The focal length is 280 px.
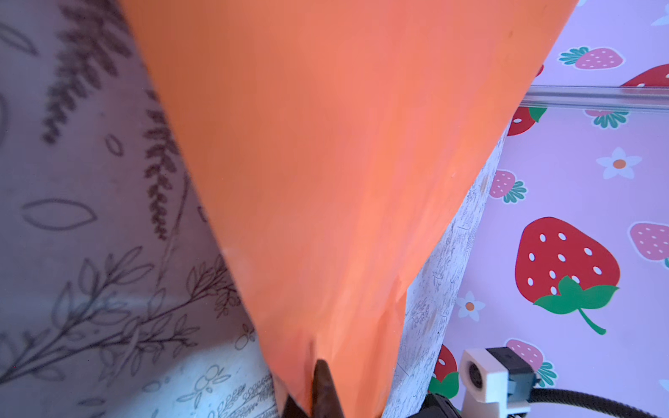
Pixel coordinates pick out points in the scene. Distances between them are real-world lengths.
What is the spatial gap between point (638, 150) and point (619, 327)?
0.324 m

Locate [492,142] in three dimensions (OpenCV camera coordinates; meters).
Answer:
(0.112, -0.044, 0.215)

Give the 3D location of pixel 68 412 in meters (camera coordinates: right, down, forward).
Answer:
(-0.059, 0.042, 0.057)

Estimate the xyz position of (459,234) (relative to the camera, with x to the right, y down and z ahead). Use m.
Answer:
(0.191, 0.039, 0.458)

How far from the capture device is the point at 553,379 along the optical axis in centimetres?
61.0

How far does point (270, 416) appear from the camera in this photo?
0.420 ft

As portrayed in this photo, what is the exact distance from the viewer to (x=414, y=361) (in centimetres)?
41.4

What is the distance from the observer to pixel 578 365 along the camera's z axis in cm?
59.8

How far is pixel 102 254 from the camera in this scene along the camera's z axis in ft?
0.184

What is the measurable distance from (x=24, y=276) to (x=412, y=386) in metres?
0.508

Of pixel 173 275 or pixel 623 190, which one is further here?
pixel 623 190

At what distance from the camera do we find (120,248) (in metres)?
0.059

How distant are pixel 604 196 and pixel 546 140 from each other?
0.153m

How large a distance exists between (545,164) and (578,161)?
5.5 centimetres

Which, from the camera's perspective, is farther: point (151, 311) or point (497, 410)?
point (497, 410)

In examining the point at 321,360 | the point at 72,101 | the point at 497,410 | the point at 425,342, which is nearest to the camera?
the point at 72,101

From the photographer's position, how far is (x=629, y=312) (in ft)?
1.897

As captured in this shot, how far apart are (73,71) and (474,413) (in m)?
0.343

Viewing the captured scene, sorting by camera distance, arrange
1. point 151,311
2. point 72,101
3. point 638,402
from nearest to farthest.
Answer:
point 72,101 < point 151,311 < point 638,402

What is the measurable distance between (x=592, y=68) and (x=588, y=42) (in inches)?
2.99

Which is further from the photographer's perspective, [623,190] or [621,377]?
[623,190]

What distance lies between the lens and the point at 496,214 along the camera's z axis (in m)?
0.711

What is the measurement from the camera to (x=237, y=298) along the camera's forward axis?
0.092 m
